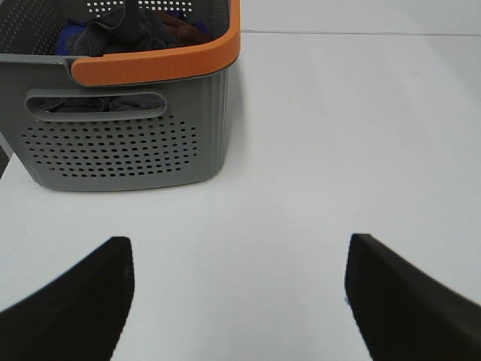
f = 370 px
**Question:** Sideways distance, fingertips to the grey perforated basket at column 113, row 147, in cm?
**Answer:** 12.4 centimetres left, approximately.

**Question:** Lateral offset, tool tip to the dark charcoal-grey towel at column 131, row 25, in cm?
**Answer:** Something like 12.7 centimetres left.

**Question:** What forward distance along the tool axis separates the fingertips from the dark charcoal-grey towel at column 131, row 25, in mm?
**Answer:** Approx. 394 millimetres.

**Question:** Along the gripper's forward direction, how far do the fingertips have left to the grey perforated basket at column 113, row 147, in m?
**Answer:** Something like 0.261 metres.

